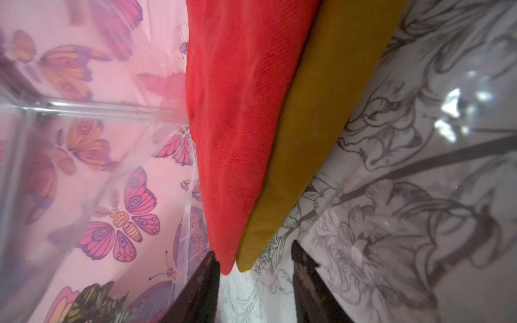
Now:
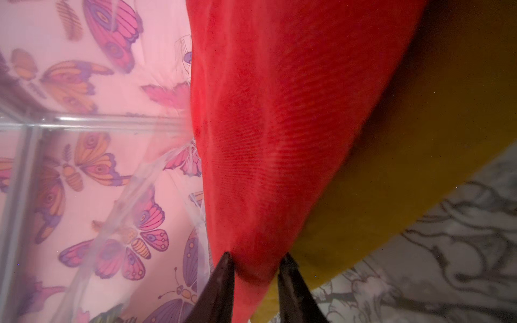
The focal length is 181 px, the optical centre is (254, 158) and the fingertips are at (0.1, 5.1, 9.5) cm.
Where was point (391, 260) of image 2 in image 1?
[335, 168]
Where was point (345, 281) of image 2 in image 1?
[308, 202]
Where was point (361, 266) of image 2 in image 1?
[318, 183]
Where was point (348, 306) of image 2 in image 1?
[311, 221]
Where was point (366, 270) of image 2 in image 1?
[322, 186]
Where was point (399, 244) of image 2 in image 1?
[340, 155]
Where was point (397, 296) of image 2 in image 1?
[341, 195]
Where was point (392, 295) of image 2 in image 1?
[338, 196]
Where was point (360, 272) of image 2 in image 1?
[319, 189]
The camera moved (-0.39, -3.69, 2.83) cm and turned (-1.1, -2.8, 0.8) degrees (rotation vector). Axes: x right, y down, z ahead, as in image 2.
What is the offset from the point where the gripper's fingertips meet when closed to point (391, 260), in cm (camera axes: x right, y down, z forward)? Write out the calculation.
Same point in image 1: (335, 168)
Lens distortion: small
Without the rotation = (335, 168) rotated by (1.1, 2.8, -0.8) degrees = (346, 163)
Parallax in y = 163 − 260 = -97 px
Pixels from centre = 163 − 158 = 5 px
Depth = (focal length × move down − pixels from centre × move ahead) / parallax = (181 × (-3.69) − 5 × 2.83) / (-97) = (-667.89 − 14.15) / (-97) = -682.04 / (-97) = 7.0 cm
Right of the camera ≈ 5.3 cm
Down from the camera ≈ 3.7 cm
From the fingertips = (right, down, depth) − fingertips = (5.3, 3.7, 7.0) − (0.1, 5.1, 9.5) = (5.2, -1.4, -2.5) cm
If I closed now, would that point be between the fingertips? no
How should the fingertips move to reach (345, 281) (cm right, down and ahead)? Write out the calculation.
Same point in image 1: (308, 202)
Lens distortion: small
Without the rotation = (308, 202) rotated by (1.1, 2.8, -0.8) degrees = (318, 198)
Parallax in y = 198 − 281 = -83 px
Pixels from centre = 198 − 158 = 40 px
Depth = (focal length × move down − pixels from centre × move ahead) / parallax = (181 × (-3.69) − 40 × 2.83) / (-83) = (-667.89 − 113.2) / (-83) = -781.09 / (-83) = 9.4 cm
Right of the camera ≈ 4.7 cm
Down from the camera ≈ 6.0 cm
From the fingertips = (right, down, depth) − fingertips = (4.7, 6.0, 9.4) − (0.1, 5.1, 9.5) = (4.6, 0.9, -0.1) cm
If I closed now, would that point be between the fingertips? maybe
